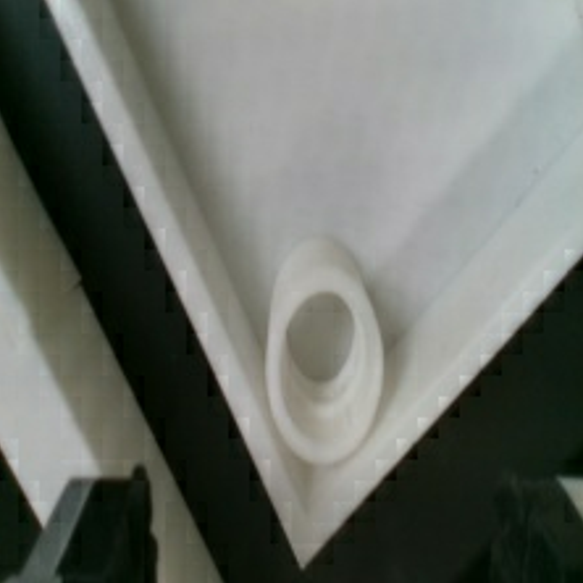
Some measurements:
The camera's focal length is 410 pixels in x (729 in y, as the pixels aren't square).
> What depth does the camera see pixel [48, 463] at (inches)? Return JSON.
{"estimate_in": 4.6}
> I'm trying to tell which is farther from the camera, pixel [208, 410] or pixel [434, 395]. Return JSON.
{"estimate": "pixel [208, 410]"}
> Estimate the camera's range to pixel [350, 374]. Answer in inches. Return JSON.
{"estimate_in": 5.3}
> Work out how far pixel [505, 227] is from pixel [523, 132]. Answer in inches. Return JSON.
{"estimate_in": 0.7}
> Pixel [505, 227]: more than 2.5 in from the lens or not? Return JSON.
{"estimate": true}
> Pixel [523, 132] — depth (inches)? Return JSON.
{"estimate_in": 5.2}
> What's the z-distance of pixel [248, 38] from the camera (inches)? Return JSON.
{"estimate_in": 5.0}
